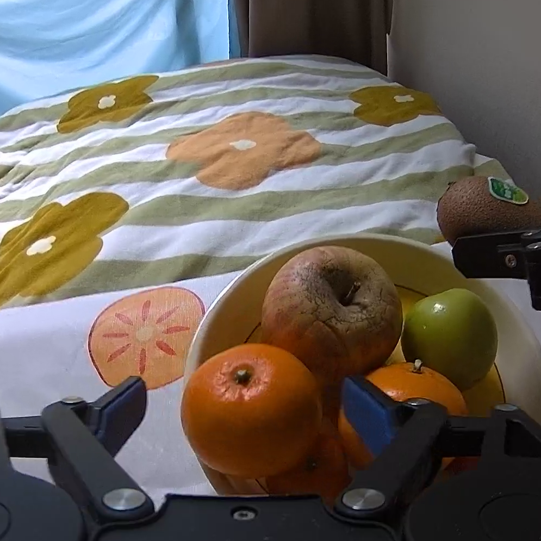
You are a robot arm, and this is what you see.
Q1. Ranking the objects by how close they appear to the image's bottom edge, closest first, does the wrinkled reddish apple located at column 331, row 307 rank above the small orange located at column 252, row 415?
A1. no

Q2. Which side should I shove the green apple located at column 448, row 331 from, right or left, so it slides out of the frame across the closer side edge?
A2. left

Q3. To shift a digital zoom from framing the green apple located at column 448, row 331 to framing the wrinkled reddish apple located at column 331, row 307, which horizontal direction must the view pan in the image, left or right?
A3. left

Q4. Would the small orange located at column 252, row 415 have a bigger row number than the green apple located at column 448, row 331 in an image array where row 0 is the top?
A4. yes

